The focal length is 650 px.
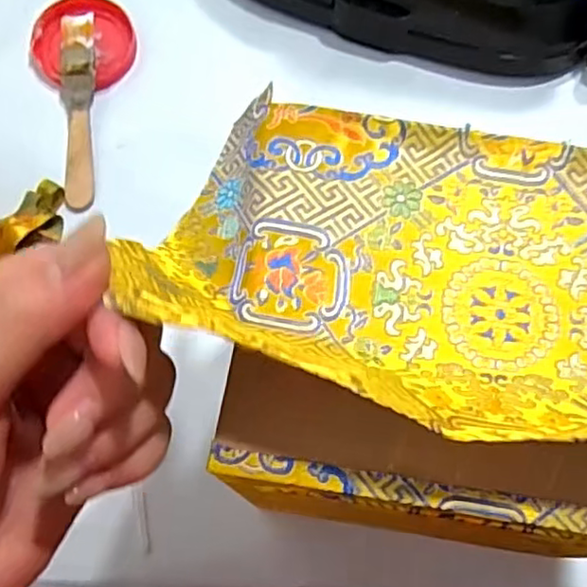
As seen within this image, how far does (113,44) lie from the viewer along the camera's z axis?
1.640ft

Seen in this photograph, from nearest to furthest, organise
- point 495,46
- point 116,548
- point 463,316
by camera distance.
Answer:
1. point 463,316
2. point 116,548
3. point 495,46

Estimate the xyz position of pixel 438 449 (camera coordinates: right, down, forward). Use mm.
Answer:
(48, 51, 207)

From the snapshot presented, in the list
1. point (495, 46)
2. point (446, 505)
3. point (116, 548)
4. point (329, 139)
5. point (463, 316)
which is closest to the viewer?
point (446, 505)

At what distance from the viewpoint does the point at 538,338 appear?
0.225 m

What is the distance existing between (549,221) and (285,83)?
29.0cm

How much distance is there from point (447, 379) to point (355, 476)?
1.80 inches

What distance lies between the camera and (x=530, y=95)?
48.3 cm

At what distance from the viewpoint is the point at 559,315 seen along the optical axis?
228mm

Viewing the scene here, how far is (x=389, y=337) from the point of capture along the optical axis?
0.744ft

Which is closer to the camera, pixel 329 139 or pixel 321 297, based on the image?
pixel 321 297

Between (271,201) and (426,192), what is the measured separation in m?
0.058

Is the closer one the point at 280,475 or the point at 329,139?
the point at 280,475

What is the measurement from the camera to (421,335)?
0.743 feet

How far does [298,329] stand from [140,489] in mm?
207

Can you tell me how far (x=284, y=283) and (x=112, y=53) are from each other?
1.095ft

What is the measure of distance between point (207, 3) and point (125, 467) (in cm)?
41.1

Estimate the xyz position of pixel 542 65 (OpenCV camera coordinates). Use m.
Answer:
(0.180, -0.161, 0.485)

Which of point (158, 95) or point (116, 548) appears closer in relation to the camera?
point (116, 548)

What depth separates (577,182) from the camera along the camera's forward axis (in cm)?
24.8

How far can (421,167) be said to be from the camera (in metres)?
0.252

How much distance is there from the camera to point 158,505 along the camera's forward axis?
37.7 cm

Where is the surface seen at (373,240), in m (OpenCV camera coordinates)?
(0.030, -0.018, 0.241)
